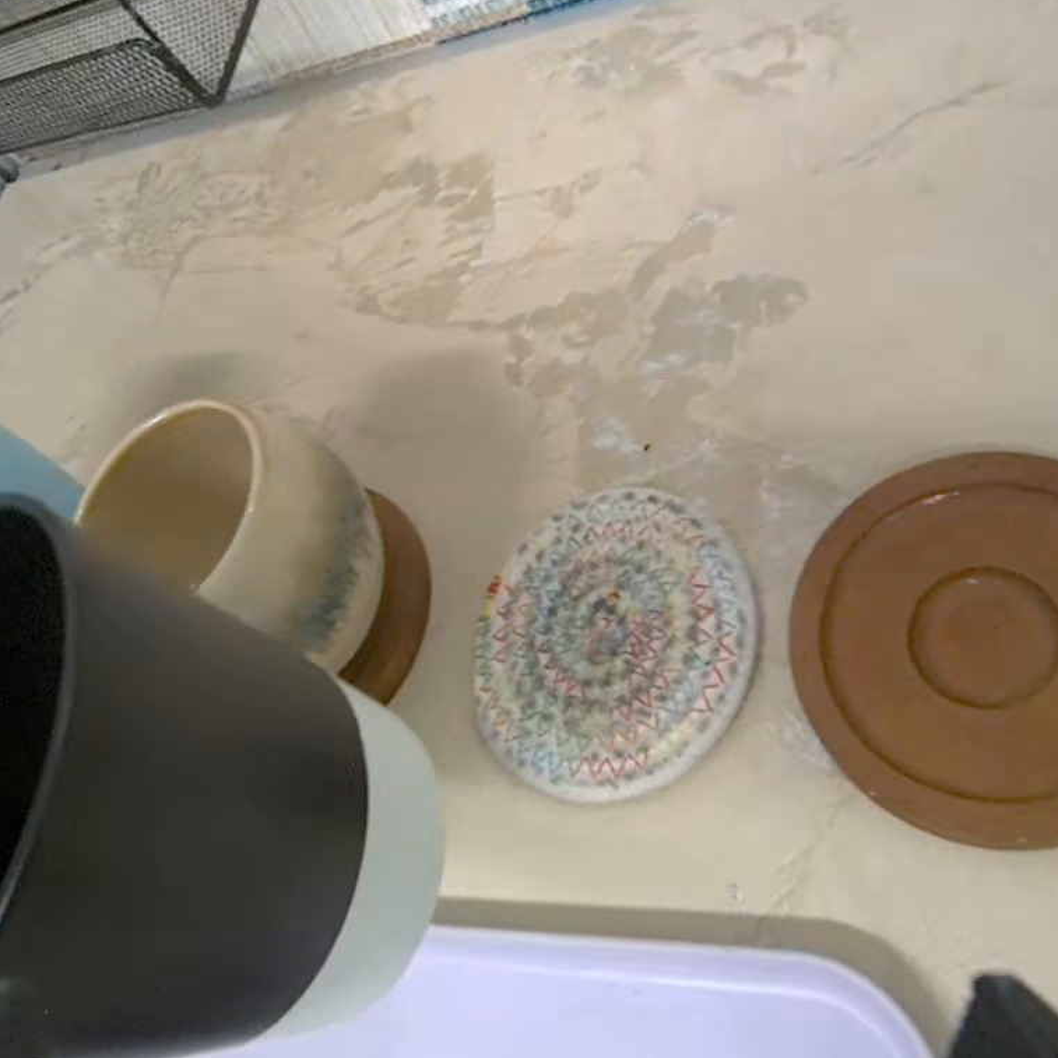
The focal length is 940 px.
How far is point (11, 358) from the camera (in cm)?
62.8
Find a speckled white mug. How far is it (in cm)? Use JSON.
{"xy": [182, 513], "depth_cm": 36.6}
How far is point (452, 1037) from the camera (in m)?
0.30
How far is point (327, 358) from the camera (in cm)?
47.9
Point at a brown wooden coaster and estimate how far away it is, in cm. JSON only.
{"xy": [1002, 601], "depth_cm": 27.6}
